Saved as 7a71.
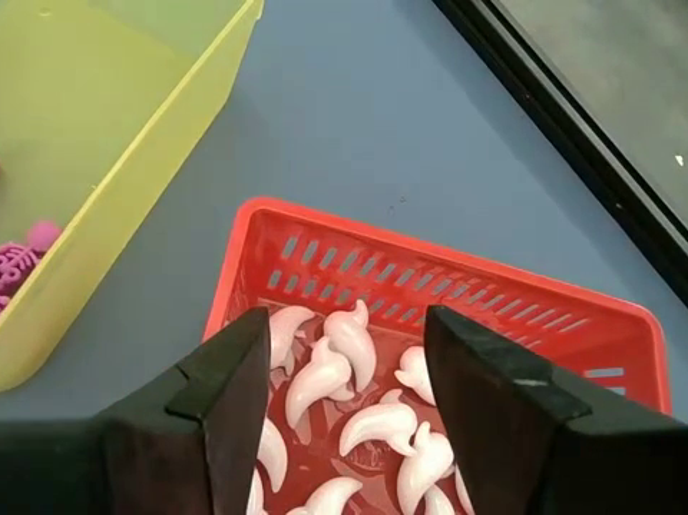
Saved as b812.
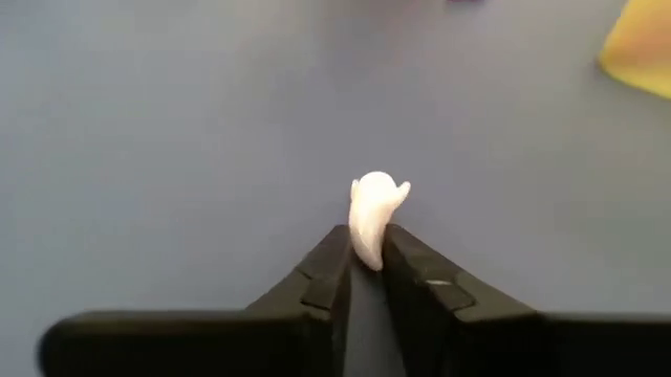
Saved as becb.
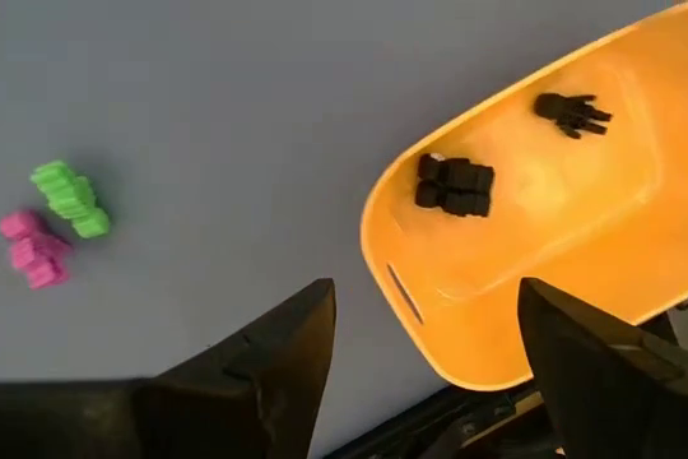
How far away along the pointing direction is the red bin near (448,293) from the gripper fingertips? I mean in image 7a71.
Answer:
5.9 centimeters
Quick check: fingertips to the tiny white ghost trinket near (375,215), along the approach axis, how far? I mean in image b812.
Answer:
0.7 centimeters
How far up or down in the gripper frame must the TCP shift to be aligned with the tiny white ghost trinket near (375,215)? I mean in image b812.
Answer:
Up 0.8 centimeters
